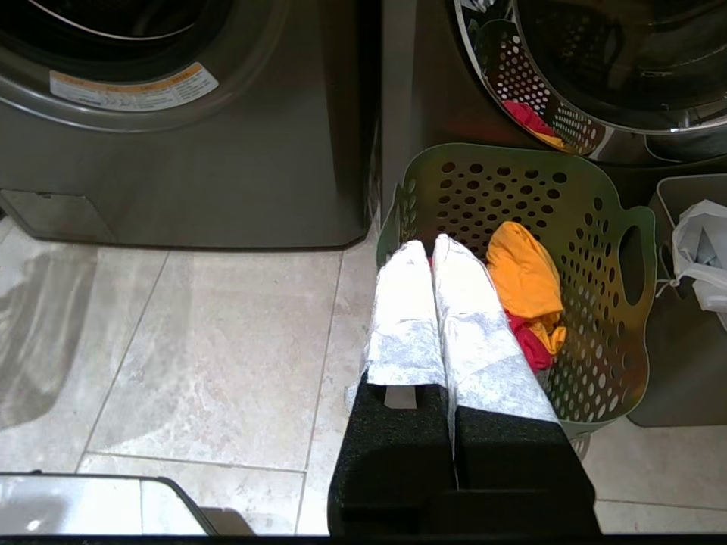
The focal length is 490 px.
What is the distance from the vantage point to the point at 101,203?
844 mm

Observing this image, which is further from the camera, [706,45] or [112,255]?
[112,255]

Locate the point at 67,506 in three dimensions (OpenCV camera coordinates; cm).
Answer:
(-27.8, 22.0, 47.5)

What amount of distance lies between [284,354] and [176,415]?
7.45 inches

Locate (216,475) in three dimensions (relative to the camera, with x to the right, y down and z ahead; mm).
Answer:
(-216, 301, 735)

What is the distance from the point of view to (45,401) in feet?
2.645

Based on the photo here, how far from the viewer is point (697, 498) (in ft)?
2.246

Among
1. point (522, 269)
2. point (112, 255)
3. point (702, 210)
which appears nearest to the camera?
point (702, 210)

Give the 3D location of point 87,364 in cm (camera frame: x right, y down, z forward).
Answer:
(-45.6, 15.3, 83.7)

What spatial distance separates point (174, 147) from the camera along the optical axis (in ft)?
2.438

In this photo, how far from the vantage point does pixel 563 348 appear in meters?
0.689

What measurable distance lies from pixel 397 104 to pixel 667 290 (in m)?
0.417

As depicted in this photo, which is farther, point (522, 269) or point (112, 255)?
point (112, 255)

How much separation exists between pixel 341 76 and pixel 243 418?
52.9 centimetres

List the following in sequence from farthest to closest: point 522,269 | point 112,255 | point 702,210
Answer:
1. point 112,255
2. point 522,269
3. point 702,210

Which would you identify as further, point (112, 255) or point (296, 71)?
point (112, 255)

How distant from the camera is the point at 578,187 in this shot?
66.2cm

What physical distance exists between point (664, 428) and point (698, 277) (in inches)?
13.58

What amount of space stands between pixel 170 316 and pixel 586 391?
2.236 ft

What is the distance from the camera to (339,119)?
71.0 centimetres

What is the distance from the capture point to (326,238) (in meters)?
0.900

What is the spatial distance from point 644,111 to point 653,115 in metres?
0.011

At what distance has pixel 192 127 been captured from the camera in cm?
71.2
